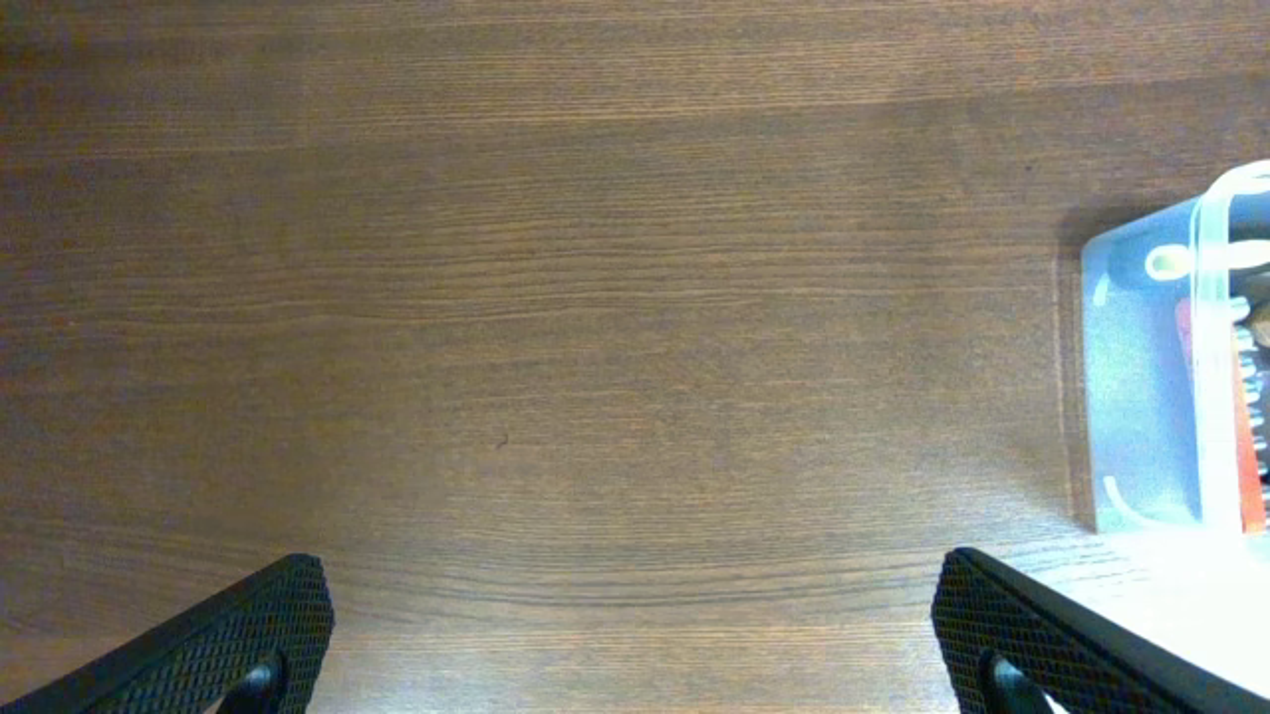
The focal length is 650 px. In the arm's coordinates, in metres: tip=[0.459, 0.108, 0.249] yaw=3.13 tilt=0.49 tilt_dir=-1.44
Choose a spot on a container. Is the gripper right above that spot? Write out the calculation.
Container: pixel (1161, 393)
Going straight down, the gripper lands at: (670, 433)
Gap right in the picture ≈ 0.258 m
Gap up in the picture ≈ 0.023 m
Picture right, in the arm's axes = (cos(yaw), sin(yaw)) = (cos(3.13), sin(3.13)) = (-1.000, 0.012)
Picture up, in the arm's axes = (-sin(yaw), cos(yaw)) = (-0.012, -1.000)
Move = gap right × picture right + gap up × picture up = 0.258 × (-1.000, 0.012) + 0.023 × (-0.012, -1.000) = (-0.258, -0.020) m
Target = tip + move = (0.459, 0.108) + (-0.258, -0.020) = (0.201, 0.088) m
Distance to move = √((-0.258)² + (-0.020)²) = 0.259 m
Lined up (within 0.02 m)? 0.259 ≥ 0.02, so no
